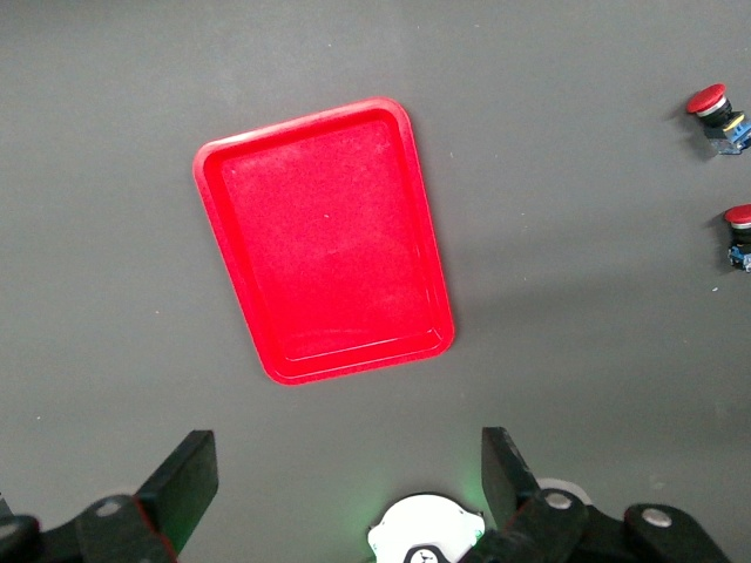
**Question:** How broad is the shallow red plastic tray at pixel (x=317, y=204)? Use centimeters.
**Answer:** ~26.6 centimeters.

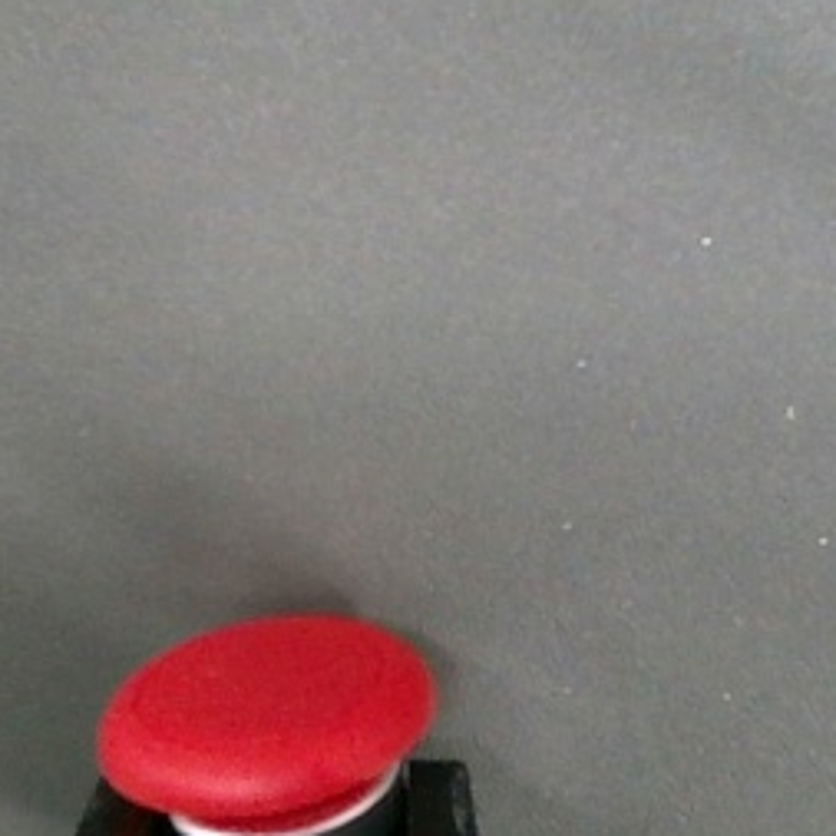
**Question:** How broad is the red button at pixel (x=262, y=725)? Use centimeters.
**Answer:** ~3.6 centimeters.

